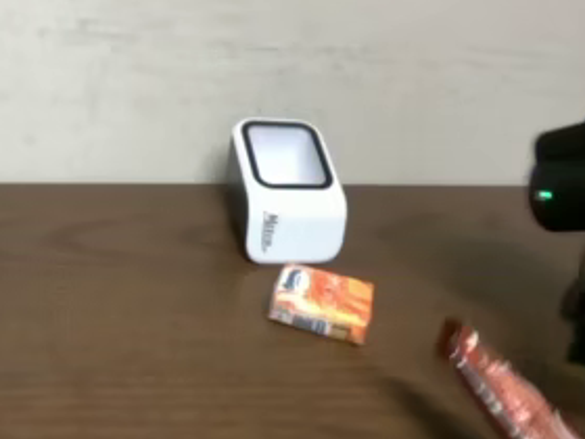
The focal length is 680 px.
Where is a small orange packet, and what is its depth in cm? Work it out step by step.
Position in the image: (320, 297)
Edge pixels: (275, 291), (370, 315)
Span in pixels = √((370 − 275)² + (315 − 291)²) = 98 px
Physical span ≈ 7.5 cm
Distance = focal length × physical span ÷ span in pixels = 680 × 7.5 ÷ 98 = 52.0 cm
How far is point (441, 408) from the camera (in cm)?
47.1
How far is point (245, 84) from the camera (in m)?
0.647
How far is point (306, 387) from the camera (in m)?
0.467
